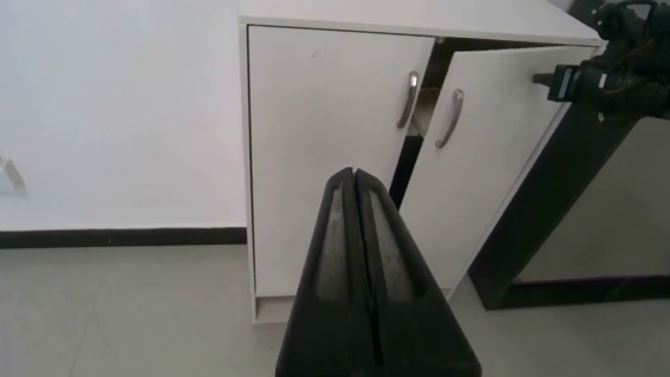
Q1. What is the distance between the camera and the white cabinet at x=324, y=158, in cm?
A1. 59.4 centimeters

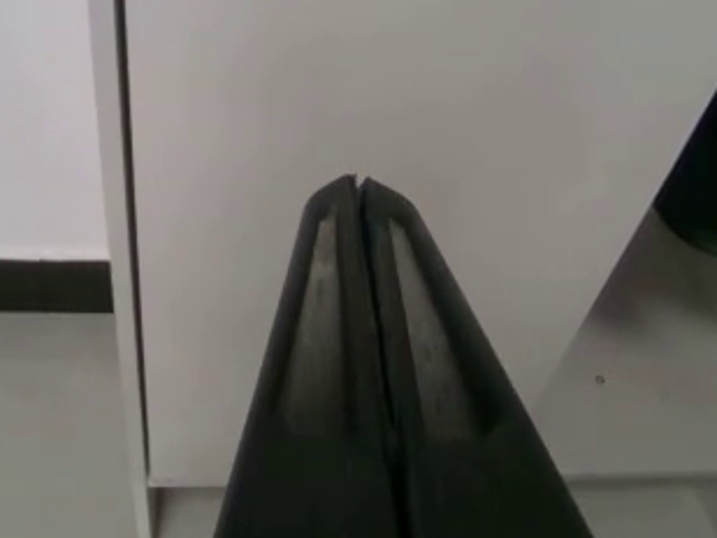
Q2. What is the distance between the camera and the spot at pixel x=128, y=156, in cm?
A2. 27.3 centimeters

